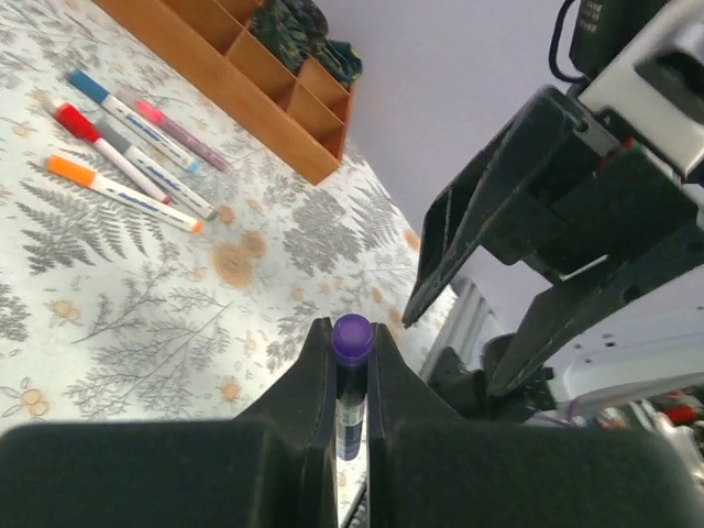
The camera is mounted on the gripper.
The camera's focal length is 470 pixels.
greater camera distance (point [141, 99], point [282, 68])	Point [282, 68].
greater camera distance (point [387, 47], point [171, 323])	Point [387, 47].
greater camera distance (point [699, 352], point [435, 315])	Point [435, 315].
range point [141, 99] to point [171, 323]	227 mm.
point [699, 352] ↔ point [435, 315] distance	336 mm.
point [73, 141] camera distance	376 mm.
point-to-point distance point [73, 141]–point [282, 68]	285 mm.
